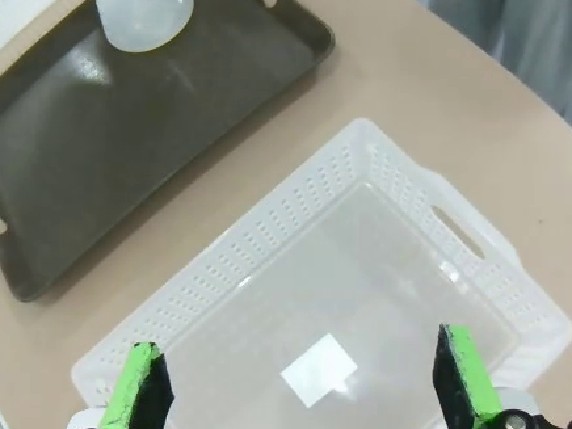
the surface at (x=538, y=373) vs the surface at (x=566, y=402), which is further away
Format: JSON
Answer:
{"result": "surface at (x=566, y=402)"}
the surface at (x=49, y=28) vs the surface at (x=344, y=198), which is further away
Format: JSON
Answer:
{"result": "surface at (x=49, y=28)"}
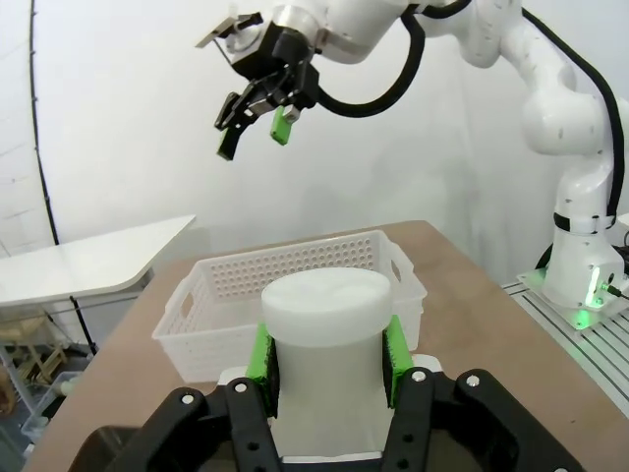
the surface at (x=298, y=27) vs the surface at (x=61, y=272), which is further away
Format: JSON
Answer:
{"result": "surface at (x=61, y=272)"}
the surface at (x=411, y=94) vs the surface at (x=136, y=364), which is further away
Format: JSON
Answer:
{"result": "surface at (x=411, y=94)"}
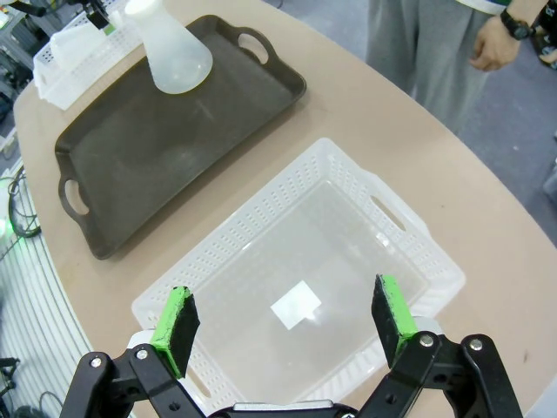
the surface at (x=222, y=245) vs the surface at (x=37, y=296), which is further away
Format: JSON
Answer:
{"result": "surface at (x=37, y=296)"}
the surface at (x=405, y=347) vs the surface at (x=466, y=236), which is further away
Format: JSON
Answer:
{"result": "surface at (x=466, y=236)"}
